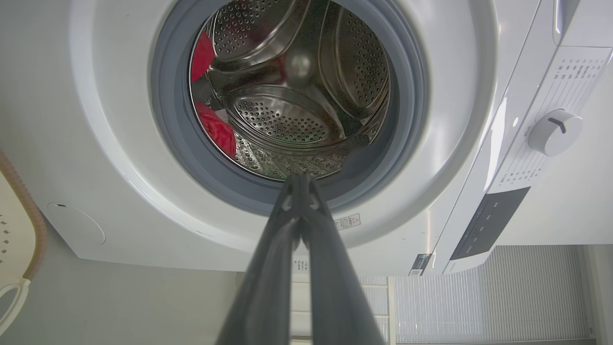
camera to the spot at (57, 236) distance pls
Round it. 46 cm.
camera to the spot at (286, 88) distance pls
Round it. 67 cm.
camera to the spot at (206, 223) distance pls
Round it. 41 cm.
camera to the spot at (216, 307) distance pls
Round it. 124 cm.
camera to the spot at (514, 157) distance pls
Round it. 31 cm.
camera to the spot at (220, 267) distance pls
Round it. 46 cm.
